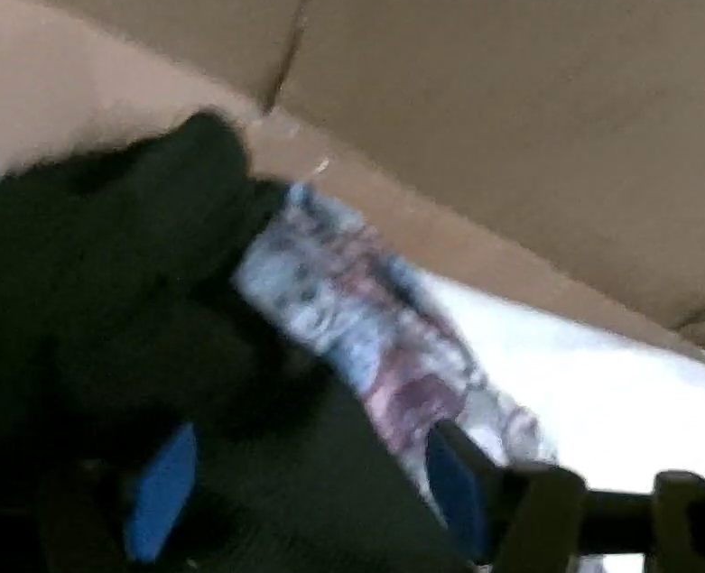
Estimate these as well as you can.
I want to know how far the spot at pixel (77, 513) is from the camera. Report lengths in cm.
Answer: 8.1 cm.
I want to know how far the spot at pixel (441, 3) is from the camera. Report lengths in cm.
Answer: 20.0 cm.
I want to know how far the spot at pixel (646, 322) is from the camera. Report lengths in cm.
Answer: 26.4 cm.
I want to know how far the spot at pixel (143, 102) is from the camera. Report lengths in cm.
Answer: 23.6 cm.
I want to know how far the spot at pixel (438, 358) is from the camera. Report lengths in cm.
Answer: 19.6 cm.
